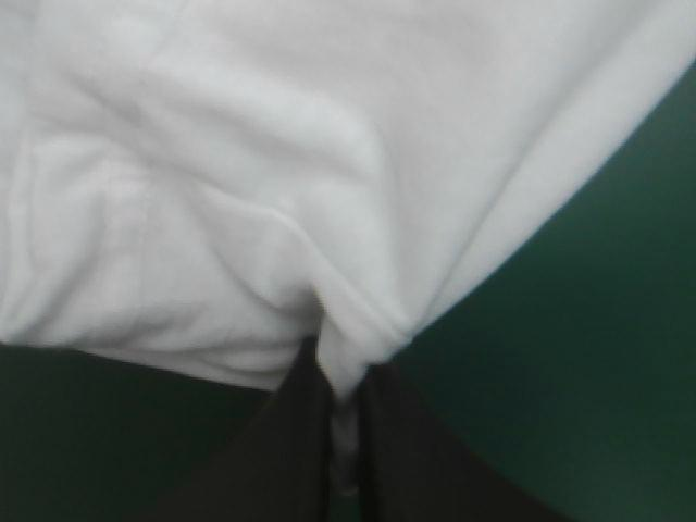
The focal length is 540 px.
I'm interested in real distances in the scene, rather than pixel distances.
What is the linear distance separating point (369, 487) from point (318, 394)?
0.016 meters

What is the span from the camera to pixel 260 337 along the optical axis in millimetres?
108

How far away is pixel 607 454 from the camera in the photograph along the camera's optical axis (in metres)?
0.118

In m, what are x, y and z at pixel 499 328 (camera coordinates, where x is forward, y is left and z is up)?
(0.107, -0.031, -0.019)

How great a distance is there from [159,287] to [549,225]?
0.075 metres

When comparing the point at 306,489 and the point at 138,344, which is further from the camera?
the point at 138,344

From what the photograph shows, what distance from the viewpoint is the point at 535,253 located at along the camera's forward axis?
0.331 feet

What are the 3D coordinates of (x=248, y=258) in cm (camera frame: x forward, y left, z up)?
(10.5, 1.9, -0.5)

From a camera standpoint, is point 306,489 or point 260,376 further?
point 260,376

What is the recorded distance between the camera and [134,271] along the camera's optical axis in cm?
10.6

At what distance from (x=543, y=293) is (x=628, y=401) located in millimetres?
32

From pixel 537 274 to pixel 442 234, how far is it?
2.0 cm

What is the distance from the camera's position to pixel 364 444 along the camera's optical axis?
3.67 inches

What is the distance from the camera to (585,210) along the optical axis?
0.320 feet

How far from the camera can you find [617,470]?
12.0 centimetres

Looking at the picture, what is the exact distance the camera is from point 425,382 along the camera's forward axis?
0.366ft

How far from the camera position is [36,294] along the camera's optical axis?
104mm

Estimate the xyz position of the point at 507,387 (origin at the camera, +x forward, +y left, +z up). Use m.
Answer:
(0.112, -0.034, -0.032)

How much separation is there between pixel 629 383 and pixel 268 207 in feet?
0.267

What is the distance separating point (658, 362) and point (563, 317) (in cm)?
2.2
